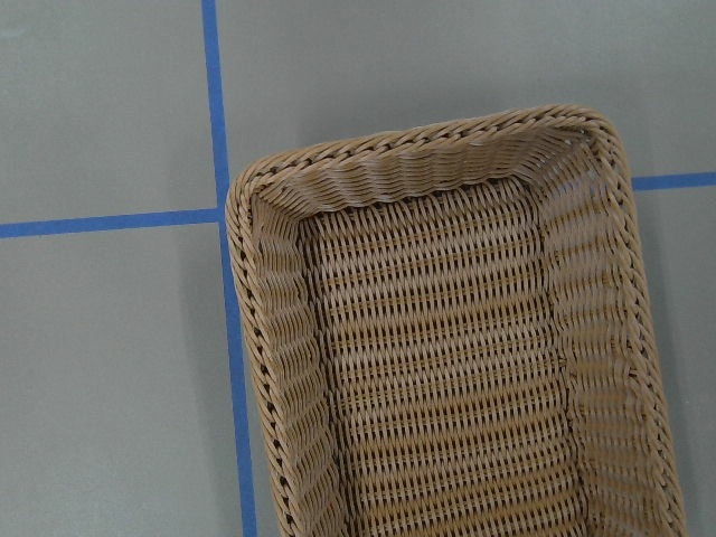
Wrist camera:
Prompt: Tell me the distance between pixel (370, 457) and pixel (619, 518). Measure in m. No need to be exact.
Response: 0.17 m.

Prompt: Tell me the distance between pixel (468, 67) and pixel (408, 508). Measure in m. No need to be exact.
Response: 0.32 m.

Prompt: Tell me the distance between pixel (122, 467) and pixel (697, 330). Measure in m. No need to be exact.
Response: 0.43 m.

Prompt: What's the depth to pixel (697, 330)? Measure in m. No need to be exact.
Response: 0.38 m.

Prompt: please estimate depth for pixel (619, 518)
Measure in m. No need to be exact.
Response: 0.35 m.

